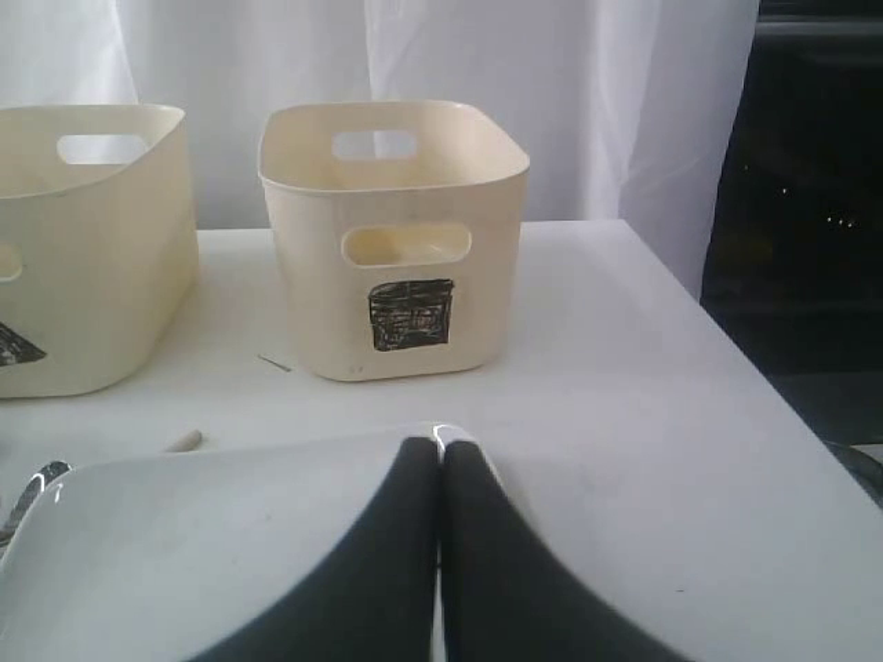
> Need the left-right offset of the white plate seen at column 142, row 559 wrt the fingertips. Measure in cm. No need to be exact. Just the number. Count right as positive.
-14
> How far vertically does the white plate sit from the gripper's forward line, in the gripper's own frame (cm)? No need to be exact. Just the number. Count down as positive.
16
> Along the direction of approach, how far does the white plate lie ahead of the tips (cm)? No need to be exact. Just the number.
17
